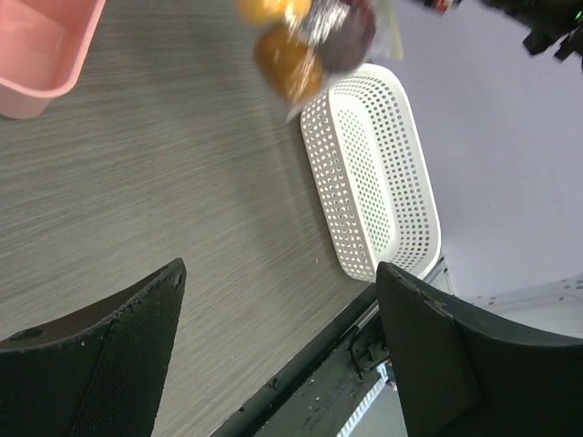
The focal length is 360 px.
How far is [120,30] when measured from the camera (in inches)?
14.98

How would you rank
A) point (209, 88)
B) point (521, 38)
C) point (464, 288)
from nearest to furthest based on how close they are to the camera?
point (209, 88) < point (521, 38) < point (464, 288)

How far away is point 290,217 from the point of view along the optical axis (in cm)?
52.1

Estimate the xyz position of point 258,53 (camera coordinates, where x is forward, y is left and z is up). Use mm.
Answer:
(304, 29, 143)

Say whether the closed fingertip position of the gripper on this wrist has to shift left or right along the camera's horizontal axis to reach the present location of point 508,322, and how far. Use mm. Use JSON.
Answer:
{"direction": "right", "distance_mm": 54}

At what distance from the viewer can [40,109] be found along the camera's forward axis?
294 millimetres

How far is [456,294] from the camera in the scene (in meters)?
0.867

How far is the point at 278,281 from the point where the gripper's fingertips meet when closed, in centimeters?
34.7

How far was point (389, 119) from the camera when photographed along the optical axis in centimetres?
66.7

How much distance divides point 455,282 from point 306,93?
72.0 cm

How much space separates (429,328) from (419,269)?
0.541 metres

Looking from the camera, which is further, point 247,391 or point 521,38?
point 521,38

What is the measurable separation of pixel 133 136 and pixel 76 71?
0.111 metres

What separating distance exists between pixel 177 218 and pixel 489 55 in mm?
630

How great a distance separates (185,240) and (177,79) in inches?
7.53

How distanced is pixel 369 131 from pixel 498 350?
65.9 cm

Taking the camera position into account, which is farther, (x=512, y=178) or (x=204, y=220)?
(x=512, y=178)

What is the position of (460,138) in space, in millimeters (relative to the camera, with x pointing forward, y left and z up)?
(734, -347, 169)

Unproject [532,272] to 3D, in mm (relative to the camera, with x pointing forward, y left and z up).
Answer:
(737, -500, -109)

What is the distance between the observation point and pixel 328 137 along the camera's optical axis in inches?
19.80

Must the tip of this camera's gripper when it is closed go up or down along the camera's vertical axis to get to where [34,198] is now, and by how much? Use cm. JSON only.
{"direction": "up", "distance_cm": 3.8}

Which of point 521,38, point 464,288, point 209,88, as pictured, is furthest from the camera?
point 464,288

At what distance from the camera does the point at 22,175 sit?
0.304m

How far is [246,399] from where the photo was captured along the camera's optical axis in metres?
0.432

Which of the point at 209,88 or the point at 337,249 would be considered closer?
the point at 209,88

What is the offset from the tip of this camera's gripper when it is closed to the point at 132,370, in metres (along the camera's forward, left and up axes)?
(-0.059, 0.037, -0.020)

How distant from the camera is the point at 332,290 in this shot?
567mm
